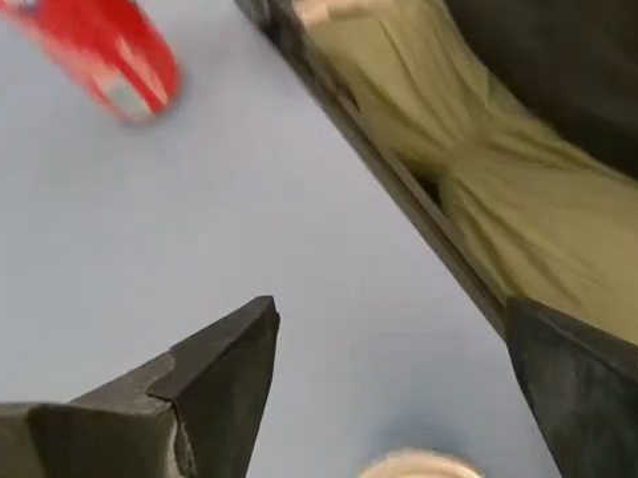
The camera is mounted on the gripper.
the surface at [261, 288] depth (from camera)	264 mm
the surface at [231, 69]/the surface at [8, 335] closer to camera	the surface at [8, 335]
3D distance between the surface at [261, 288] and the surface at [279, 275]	14 mm
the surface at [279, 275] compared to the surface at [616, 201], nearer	the surface at [279, 275]
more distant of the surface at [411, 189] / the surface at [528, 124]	the surface at [528, 124]
